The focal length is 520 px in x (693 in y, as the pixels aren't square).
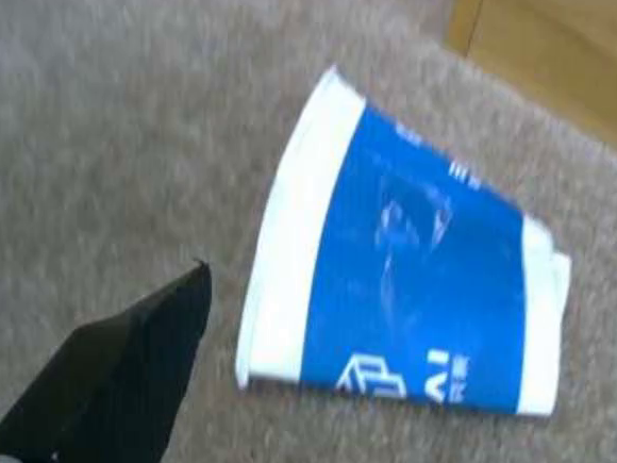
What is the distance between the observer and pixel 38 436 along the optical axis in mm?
75

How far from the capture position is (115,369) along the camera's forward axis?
87mm

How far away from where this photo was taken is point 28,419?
3.12 inches

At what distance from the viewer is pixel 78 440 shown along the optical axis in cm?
7.7

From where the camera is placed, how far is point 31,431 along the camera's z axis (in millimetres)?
76
